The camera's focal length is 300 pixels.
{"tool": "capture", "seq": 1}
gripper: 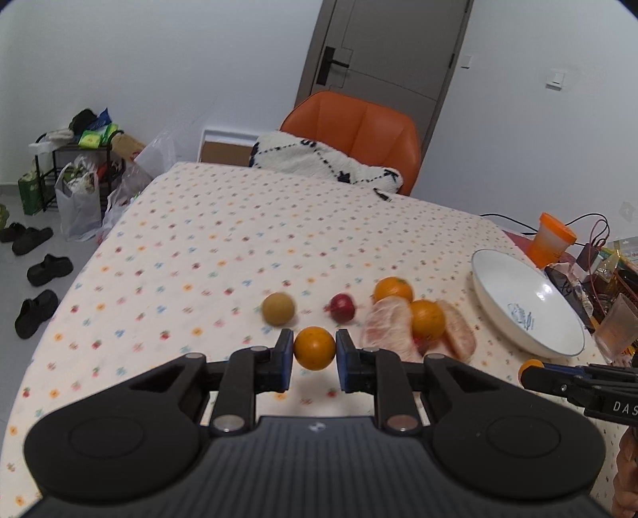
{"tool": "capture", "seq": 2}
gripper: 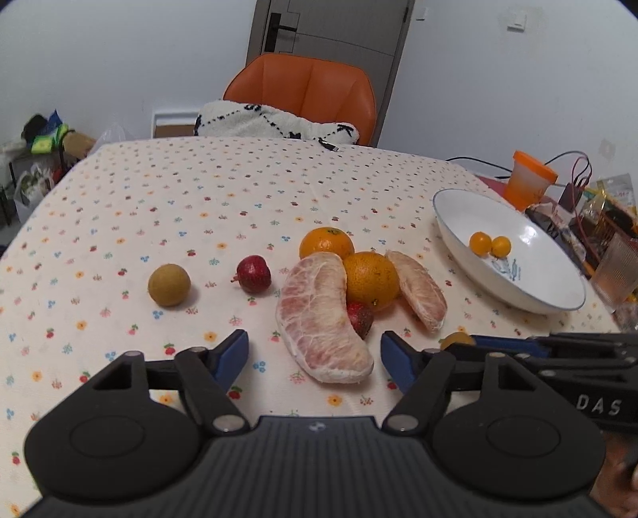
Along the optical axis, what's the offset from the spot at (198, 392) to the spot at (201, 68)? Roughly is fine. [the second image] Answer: about 1160 millimetres
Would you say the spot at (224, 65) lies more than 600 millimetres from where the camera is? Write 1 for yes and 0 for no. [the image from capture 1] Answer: 1
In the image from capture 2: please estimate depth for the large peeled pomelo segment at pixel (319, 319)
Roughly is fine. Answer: about 161 millimetres
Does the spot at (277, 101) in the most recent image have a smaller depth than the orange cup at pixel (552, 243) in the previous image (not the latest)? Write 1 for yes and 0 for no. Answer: 0
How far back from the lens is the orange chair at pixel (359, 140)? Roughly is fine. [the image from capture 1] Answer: about 956 millimetres
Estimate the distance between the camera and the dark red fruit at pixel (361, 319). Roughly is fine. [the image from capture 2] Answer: about 170 millimetres
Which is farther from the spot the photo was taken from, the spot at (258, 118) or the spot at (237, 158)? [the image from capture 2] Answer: the spot at (258, 118)
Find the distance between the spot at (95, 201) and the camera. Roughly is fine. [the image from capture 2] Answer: about 245 millimetres
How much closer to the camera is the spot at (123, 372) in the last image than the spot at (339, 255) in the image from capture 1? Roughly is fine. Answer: 267 millimetres
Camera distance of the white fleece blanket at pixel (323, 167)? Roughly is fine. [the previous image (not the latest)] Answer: about 862 millimetres
